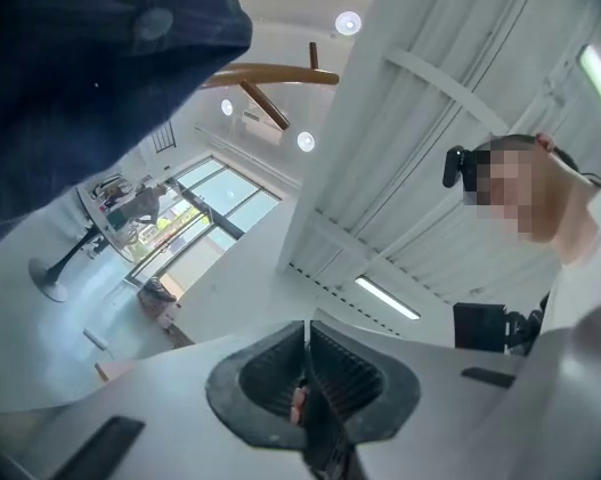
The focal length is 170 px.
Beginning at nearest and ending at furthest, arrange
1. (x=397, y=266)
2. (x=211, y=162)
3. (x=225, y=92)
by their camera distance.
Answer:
1. (x=397, y=266)
2. (x=225, y=92)
3. (x=211, y=162)

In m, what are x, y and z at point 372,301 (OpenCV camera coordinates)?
(1.503, 1.308, 3.361)

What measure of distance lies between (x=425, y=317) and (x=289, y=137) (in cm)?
570.3

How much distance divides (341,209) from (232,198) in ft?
13.361

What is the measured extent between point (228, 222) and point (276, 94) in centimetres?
392.8

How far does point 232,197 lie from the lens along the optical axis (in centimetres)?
515.6

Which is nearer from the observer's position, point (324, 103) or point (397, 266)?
point (397, 266)

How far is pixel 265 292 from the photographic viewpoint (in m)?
3.714

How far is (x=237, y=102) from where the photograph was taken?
172.74 inches

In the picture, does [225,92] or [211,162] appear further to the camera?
[211,162]

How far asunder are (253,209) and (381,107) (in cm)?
447.4

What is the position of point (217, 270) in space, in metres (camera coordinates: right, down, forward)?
(-1.878, 0.701, 3.667)

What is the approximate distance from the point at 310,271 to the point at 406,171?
9.431 feet

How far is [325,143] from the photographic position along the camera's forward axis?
147.8 cm

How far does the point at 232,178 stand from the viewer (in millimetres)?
5577

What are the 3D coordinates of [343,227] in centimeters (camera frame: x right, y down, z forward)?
(62.1, -17.9, 241.6)

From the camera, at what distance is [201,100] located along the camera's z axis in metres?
4.577

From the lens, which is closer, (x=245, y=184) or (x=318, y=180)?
(x=318, y=180)

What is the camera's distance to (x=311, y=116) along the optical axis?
13.234ft

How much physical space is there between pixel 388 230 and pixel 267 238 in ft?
9.815

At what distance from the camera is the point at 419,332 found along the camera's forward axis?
321.7 centimetres

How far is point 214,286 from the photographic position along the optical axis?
3.495m

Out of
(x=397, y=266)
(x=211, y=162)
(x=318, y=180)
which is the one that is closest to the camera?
(x=318, y=180)
